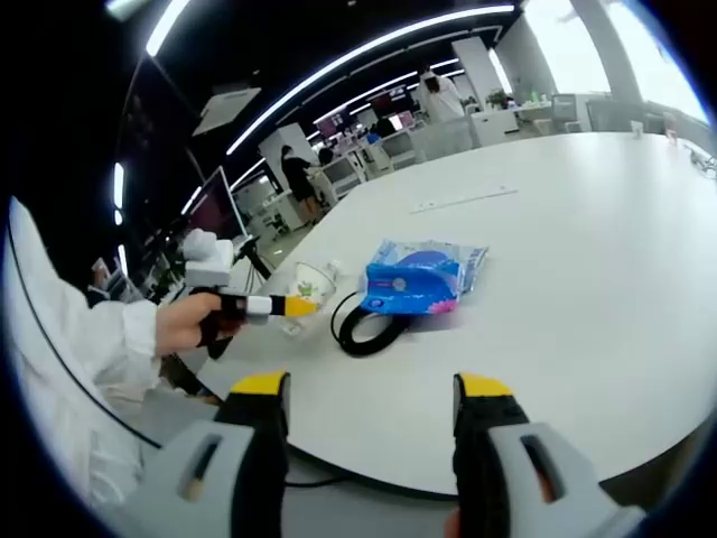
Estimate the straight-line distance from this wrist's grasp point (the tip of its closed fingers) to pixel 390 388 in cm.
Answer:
14.2

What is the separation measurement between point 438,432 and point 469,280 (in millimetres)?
191

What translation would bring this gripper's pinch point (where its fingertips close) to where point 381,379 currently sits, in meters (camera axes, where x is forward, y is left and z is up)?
(0.134, -0.004, -0.073)

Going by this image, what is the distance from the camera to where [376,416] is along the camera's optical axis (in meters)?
0.223

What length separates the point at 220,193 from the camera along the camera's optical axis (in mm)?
580

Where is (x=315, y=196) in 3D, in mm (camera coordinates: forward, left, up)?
(3667, 884, 1246)

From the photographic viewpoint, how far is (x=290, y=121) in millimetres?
4666

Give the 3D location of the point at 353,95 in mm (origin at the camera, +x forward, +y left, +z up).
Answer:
(4364, 365, 4136)

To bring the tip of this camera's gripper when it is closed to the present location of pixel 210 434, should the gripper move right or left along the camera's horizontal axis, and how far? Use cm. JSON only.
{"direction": "left", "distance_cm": 6.5}

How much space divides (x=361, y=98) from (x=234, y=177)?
3571mm

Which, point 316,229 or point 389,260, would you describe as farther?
point 316,229

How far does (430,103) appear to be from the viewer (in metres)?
1.943

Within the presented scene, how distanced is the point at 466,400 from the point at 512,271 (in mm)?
276

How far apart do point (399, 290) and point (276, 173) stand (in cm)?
565.4

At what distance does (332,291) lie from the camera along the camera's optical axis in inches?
13.86

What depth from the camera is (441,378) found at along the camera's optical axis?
227 millimetres

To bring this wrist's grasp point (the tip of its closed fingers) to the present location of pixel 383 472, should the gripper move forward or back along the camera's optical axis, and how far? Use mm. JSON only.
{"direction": "forward", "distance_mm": 37}

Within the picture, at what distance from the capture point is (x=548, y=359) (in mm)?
176

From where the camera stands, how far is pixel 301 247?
805mm

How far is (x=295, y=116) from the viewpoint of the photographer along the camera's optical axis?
4.605 m

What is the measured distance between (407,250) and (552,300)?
27.6 centimetres

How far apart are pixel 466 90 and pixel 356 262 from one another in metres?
5.668

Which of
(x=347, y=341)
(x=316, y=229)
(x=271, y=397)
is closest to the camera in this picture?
(x=271, y=397)

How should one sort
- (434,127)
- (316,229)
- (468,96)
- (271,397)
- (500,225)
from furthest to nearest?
(468,96)
(434,127)
(316,229)
(500,225)
(271,397)

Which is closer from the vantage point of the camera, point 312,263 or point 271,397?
point 271,397

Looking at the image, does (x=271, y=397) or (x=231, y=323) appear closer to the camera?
(x=271, y=397)

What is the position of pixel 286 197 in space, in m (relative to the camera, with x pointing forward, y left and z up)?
(4.040, 1.543, 1.389)
